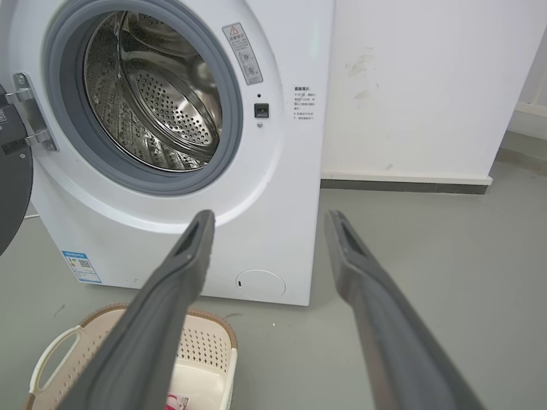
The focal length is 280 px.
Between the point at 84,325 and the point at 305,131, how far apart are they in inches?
20.27

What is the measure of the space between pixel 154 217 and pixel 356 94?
74.8 centimetres

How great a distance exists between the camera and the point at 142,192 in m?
0.550

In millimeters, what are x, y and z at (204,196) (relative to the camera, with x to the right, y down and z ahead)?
(-132, -17, 536)

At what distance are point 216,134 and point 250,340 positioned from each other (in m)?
0.570

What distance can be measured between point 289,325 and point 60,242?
1.876ft

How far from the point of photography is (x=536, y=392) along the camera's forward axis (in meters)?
0.529

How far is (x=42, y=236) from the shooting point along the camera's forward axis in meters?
0.936

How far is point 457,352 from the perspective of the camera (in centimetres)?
59.3

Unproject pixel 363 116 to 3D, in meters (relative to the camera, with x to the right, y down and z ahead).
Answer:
(0.308, -0.306, 0.978)

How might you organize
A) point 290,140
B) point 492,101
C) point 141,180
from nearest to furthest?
point 290,140 → point 141,180 → point 492,101

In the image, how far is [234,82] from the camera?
1.370 ft

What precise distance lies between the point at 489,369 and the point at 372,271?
0.712 meters

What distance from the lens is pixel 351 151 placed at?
1051mm

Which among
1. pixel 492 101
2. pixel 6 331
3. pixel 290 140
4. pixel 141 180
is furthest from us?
pixel 492 101

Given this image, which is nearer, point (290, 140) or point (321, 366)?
point (290, 140)

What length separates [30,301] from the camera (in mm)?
717

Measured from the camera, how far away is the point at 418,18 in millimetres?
805

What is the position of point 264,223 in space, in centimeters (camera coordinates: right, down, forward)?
(-1.9, 3.5, 53.5)

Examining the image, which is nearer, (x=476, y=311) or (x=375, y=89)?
(x=476, y=311)

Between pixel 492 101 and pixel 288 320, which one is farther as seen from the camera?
pixel 492 101

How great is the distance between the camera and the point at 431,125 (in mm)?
970

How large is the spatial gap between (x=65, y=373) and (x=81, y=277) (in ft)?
1.022
